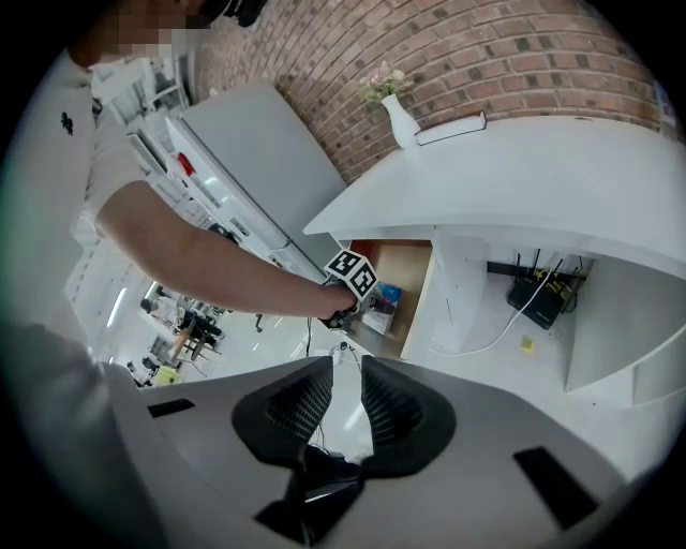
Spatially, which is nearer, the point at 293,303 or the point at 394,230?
the point at 293,303

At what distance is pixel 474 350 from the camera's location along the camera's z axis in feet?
2.009

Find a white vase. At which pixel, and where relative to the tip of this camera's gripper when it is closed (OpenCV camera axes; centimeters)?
(403, 124), offset (22.7, -60.6, 35.8)

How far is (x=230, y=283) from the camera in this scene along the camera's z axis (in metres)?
0.194

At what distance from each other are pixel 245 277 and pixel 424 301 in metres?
0.327

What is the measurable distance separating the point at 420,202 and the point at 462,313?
0.495 m

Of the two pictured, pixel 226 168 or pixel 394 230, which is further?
pixel 226 168

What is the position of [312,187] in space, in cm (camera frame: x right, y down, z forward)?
(-18.2, -48.0, 84.3)

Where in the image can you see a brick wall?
(516,54)

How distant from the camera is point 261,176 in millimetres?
670

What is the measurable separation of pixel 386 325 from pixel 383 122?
86.4 centimetres

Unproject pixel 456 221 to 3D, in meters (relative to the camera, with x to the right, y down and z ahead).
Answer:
(0.130, -0.059, 0.163)

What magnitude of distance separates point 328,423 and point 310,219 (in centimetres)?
119.8

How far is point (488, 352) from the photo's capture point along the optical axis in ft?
1.846

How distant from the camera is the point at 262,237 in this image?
973mm

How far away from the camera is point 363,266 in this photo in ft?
1.016

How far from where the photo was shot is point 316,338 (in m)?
1.266

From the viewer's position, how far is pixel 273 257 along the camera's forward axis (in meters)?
1.258

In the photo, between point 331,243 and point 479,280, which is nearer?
point 479,280
